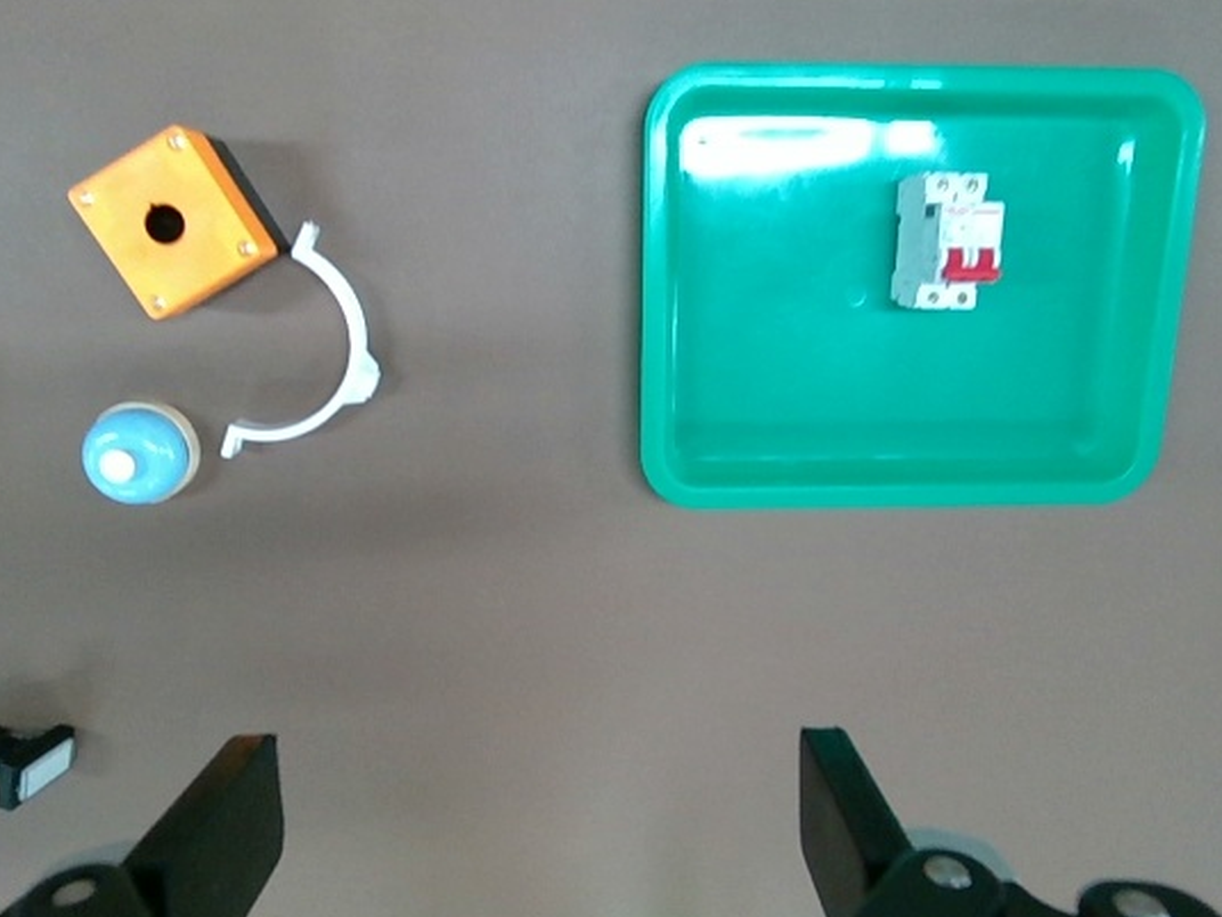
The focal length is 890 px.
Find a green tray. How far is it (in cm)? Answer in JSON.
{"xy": [799, 388], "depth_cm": 56.5}
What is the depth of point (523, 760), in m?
0.613
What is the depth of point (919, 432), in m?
0.574
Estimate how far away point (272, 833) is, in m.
0.143
